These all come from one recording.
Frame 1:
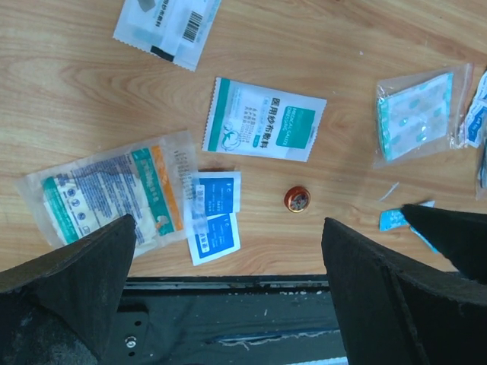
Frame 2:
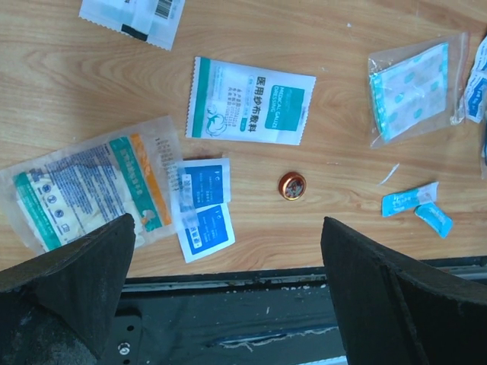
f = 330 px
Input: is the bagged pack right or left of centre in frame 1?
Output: Left.
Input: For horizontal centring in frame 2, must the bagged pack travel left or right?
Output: Left.
